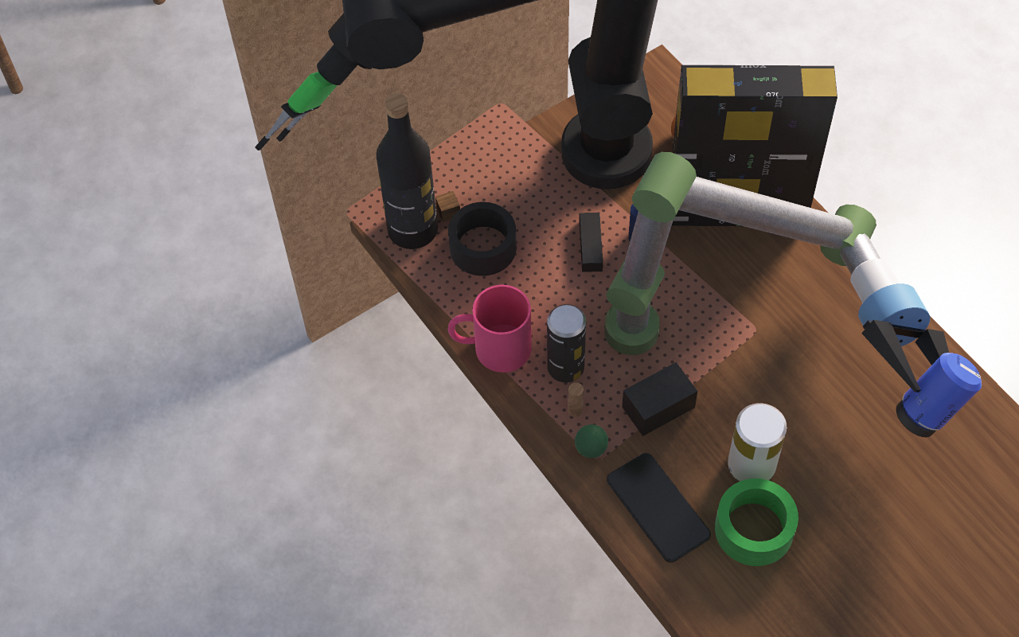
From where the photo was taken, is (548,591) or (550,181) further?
(548,591)

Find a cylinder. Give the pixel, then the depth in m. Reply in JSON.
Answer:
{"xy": [575, 399], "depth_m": 2.214}

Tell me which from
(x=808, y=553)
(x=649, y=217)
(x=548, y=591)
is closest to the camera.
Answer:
(x=649, y=217)

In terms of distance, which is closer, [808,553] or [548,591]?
[808,553]

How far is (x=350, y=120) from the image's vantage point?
2.718m

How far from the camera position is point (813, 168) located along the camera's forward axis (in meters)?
2.289

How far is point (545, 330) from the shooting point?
2332 mm

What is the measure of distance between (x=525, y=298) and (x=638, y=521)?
1.130ft

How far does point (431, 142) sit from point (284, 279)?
51.9 centimetres

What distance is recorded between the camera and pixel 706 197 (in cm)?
202.1

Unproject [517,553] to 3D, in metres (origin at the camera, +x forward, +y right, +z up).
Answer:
(2.932, 0.014, -0.428)

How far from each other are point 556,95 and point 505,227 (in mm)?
725

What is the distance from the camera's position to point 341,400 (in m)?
3.103

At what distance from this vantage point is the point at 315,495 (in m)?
3.000

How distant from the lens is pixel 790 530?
2.111 meters

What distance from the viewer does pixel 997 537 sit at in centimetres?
215.2

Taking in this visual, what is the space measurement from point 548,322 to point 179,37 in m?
1.727

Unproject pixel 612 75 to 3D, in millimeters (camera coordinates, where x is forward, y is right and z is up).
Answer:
(2272, 145, 343)

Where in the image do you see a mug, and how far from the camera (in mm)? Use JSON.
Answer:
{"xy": [501, 318], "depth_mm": 2319}
